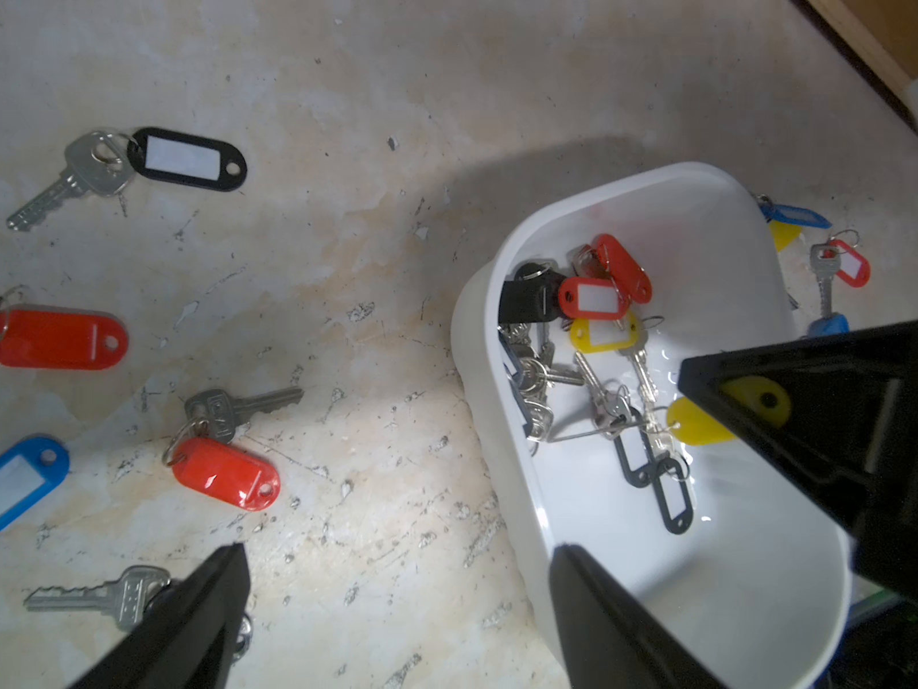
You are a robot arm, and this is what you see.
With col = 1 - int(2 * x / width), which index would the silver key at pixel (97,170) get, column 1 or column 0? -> column 1
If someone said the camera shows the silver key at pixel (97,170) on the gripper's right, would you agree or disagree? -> disagree
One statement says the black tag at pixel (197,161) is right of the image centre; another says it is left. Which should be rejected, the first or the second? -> the first
